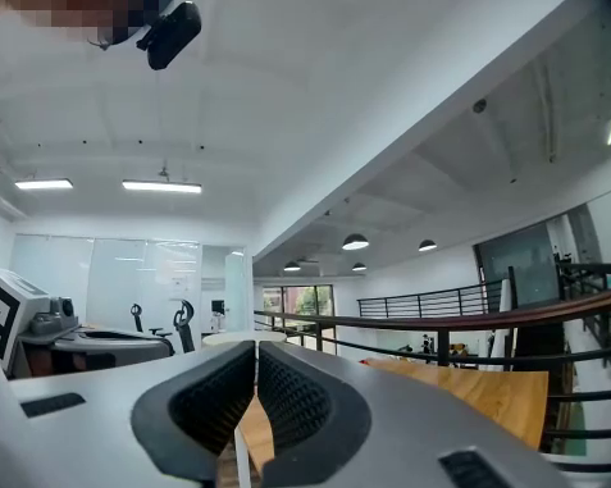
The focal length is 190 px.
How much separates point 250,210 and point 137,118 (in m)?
2.808

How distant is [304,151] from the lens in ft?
7.765

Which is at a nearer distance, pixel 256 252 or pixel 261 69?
pixel 261 69

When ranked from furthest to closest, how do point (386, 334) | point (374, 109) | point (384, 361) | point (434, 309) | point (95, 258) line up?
point (386, 334), point (434, 309), point (95, 258), point (374, 109), point (384, 361)

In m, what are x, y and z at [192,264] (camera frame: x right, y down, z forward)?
(-2.163, 0.398, 3.296)

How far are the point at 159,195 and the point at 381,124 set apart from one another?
398.2 cm

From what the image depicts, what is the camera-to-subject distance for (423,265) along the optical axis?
6500 millimetres

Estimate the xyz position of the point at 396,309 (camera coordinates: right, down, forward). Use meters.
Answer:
(3.644, 2.503, 7.361)

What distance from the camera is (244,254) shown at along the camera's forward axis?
4005 mm

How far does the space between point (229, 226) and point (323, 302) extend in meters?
5.648

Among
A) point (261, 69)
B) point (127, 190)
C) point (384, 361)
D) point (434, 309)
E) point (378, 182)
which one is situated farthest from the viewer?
point (434, 309)

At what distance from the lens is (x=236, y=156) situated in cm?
316.8

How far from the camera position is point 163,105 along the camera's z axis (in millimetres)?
1891

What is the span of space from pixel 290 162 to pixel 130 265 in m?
3.412

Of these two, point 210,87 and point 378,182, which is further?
point 378,182

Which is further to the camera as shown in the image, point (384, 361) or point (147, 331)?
point (147, 331)

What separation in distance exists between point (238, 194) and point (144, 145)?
7.168 ft

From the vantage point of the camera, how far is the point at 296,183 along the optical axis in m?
2.522

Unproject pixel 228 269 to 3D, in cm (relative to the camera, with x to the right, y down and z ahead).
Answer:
(-182.8, 62.1, 434.6)

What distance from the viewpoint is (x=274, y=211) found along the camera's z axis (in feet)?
10.307

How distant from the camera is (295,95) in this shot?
2320mm

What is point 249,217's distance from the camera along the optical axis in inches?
161.74

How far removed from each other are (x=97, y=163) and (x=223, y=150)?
96.89 inches
